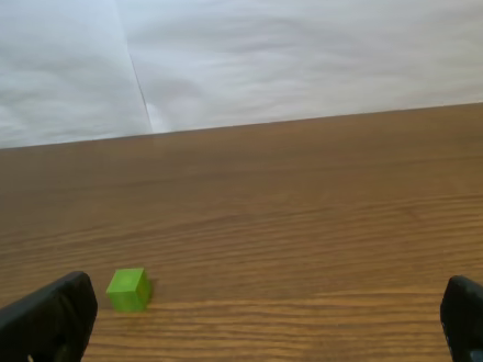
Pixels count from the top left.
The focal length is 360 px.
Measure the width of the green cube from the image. 1.5 inches
